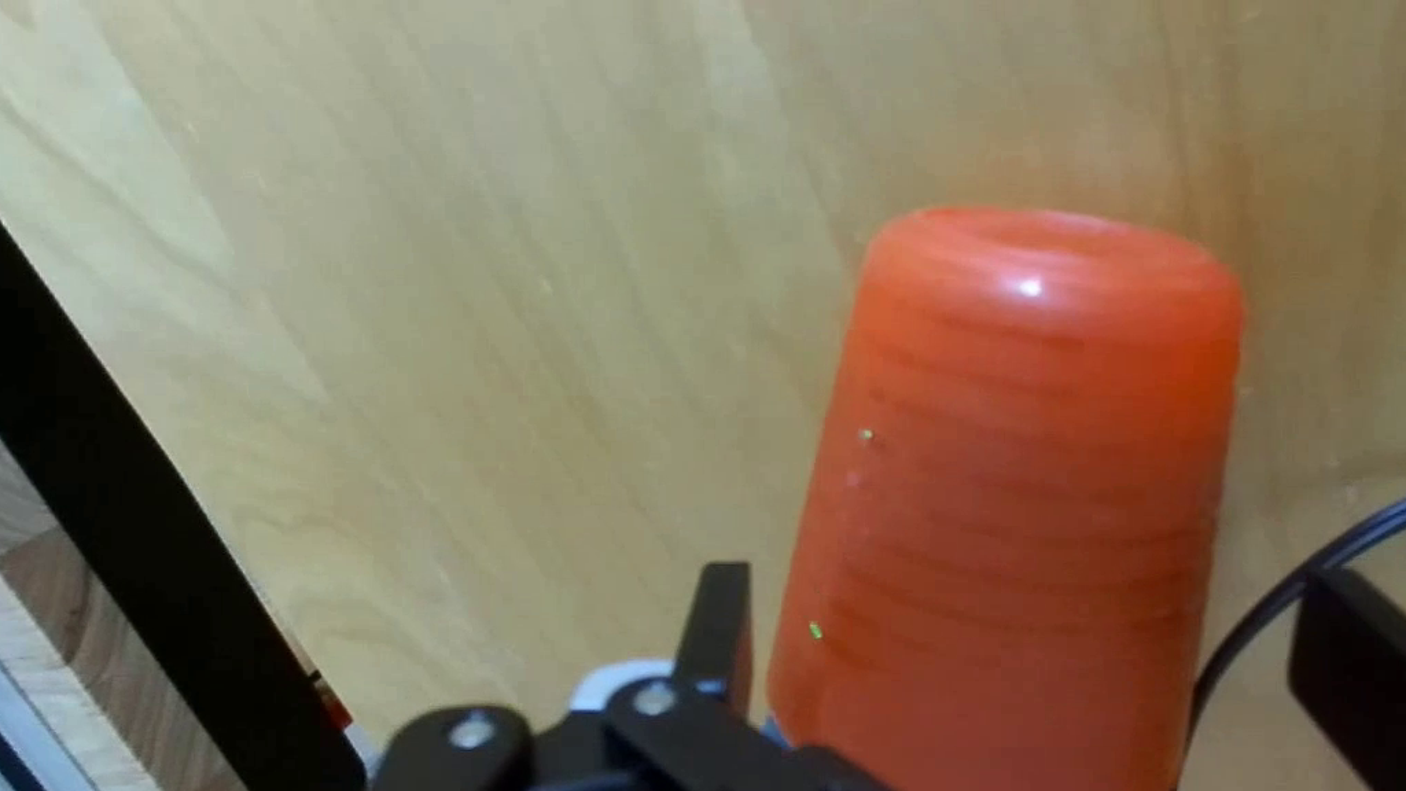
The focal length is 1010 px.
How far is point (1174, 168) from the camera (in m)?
0.17
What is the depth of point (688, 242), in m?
0.20
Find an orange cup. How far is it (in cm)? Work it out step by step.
Pixel: (993, 602)
Edge pixels: (809, 491), (1211, 552)
Size in pixels = sqrt((1211 - 809)^2 + (552 - 491)^2) = 407 px
Physical size: about 6.2 cm
Distance = focal length * physical size / size in pixels = 1010 * 6.2 / 407 = 15.4 cm
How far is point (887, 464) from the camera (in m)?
0.15
